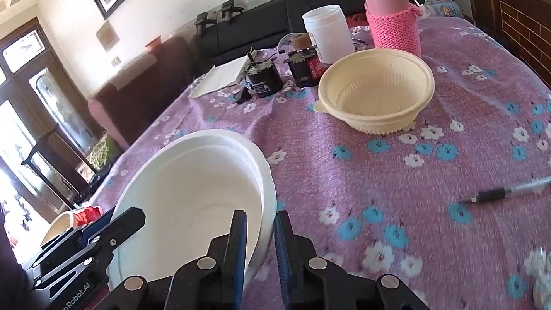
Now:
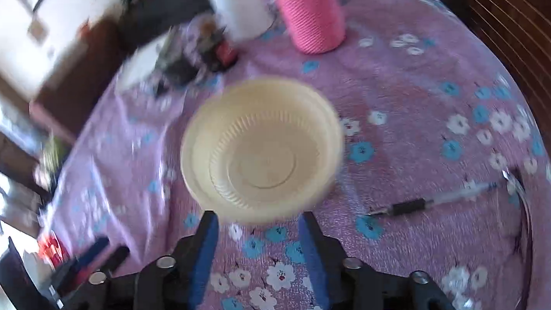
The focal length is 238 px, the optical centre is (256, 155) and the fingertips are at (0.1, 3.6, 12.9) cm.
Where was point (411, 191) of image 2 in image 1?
[491, 184]
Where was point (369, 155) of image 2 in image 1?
[454, 154]
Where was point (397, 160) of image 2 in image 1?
[477, 159]
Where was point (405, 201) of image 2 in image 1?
[489, 190]
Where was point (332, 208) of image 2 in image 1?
[426, 197]
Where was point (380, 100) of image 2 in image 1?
[457, 113]
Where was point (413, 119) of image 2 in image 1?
[486, 128]
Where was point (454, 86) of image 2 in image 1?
[515, 106]
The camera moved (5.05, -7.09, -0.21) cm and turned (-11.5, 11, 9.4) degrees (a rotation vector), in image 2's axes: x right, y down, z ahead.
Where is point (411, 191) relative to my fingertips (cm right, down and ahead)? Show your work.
Match in image 1: (491, 184)
Lens distortion: too large to triangulate
Depth ≈ 17.8 cm
Right of the camera ≈ 13.8 cm
Down from the camera ≈ 3.2 cm
Offset = (right, down, depth) − fingertips = (13.8, 3.2, 17.8) − (0.1, 3.6, 12.9) = (13.7, -0.4, 4.9) cm
Would the fingertips close on that exact spot? no
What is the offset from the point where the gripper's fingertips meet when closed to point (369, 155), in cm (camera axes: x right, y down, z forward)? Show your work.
Match in image 1: (454, 154)
Lens distortion: too large to triangulate
Depth ≈ 21.4 cm
Right of the camera ≈ 11.0 cm
Down from the camera ≈ 0.0 cm
Offset = (right, down, depth) − fingertips = (11.0, 0.0, 21.4) − (0.1, 3.6, 12.9) = (10.9, -3.6, 8.5) cm
Would the fingertips close on that exact spot? no
